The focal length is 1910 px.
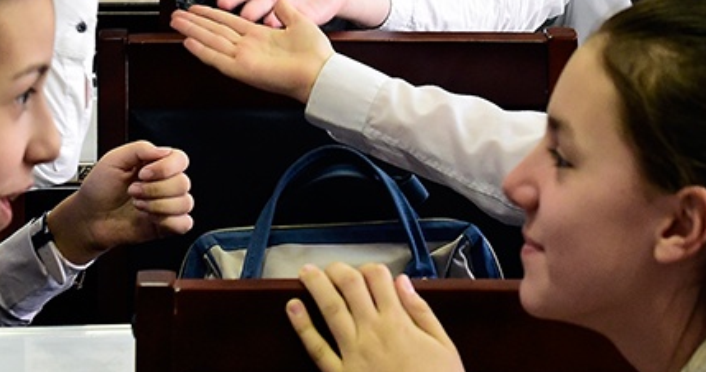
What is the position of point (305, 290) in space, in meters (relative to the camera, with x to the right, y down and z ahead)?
(-0.04, 0.08, 1.49)

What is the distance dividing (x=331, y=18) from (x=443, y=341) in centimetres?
94

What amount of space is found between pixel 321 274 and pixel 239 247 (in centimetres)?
39

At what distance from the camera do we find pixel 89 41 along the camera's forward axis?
2.01 metres

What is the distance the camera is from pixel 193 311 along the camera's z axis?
148 cm

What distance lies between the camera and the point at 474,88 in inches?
86.1

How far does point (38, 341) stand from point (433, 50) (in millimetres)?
559

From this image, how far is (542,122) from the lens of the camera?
2014 millimetres

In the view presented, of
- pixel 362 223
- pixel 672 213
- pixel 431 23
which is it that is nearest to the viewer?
pixel 672 213

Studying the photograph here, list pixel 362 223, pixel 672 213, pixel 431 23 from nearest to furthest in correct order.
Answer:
pixel 672 213
pixel 362 223
pixel 431 23

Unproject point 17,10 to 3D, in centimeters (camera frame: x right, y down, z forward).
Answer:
(-25, -13, 140)

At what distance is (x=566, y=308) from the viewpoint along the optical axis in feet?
4.60

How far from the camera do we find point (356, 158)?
1.83m

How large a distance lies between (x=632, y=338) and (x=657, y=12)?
24 cm

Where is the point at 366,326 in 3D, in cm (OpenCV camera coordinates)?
(1, 11, 146)

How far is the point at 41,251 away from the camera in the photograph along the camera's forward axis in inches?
78.3

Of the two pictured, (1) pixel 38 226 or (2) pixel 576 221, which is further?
(1) pixel 38 226

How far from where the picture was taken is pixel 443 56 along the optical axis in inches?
86.0

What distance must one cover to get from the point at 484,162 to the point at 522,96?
0.70 feet

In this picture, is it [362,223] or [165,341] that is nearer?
[165,341]

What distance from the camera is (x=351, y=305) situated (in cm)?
149

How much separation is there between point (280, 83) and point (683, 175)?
0.80 metres

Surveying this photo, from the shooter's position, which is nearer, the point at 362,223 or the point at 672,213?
the point at 672,213
